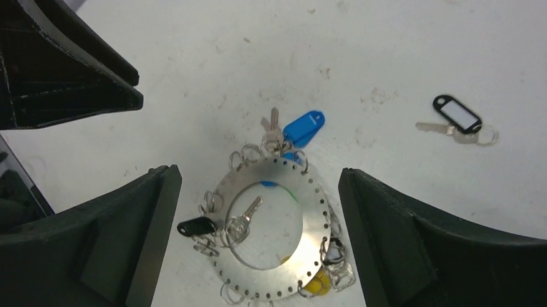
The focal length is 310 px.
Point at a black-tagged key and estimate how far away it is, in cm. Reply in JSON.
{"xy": [464, 119], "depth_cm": 28.8}
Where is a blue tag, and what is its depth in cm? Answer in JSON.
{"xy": [301, 129], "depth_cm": 33.5}
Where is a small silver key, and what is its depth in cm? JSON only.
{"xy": [238, 225], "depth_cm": 32.7}
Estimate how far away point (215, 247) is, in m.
0.33
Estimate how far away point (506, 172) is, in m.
0.26
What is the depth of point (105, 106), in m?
0.21
